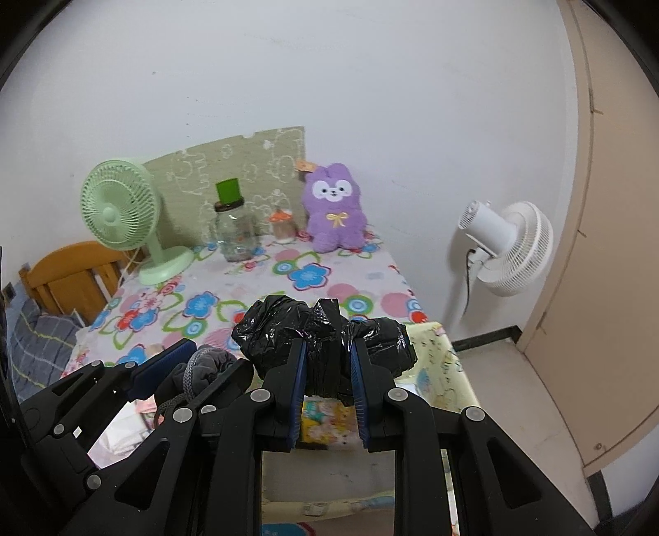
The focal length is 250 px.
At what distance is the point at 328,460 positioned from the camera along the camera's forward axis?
0.208 m

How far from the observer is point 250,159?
573 millimetres

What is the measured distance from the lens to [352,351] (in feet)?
0.362

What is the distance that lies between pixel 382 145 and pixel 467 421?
0.664 meters

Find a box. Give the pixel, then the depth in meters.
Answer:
(445,363), 0.205 meters

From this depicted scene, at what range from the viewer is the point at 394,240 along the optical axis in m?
0.741

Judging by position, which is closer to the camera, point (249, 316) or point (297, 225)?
point (249, 316)

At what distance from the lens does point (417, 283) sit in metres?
0.841

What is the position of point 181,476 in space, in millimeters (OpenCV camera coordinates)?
(-37, 49, 42)

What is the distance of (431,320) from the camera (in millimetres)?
956

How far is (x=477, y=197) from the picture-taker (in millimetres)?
678

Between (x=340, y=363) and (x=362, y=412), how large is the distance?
4.1 centimetres

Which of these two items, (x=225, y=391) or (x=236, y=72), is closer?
(x=225, y=391)

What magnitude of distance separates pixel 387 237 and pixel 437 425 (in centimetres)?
70.7

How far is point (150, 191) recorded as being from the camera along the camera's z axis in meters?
0.400

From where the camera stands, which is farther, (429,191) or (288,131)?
(429,191)

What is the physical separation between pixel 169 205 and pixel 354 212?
1.692 ft

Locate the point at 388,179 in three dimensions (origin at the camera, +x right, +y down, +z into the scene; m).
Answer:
(0.166, -0.279, 0.637)
